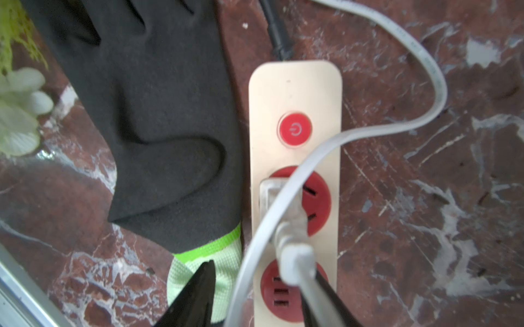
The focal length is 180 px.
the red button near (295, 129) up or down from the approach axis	up
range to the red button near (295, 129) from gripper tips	2.7 inches
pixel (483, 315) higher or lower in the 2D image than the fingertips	lower
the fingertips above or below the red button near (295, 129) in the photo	below
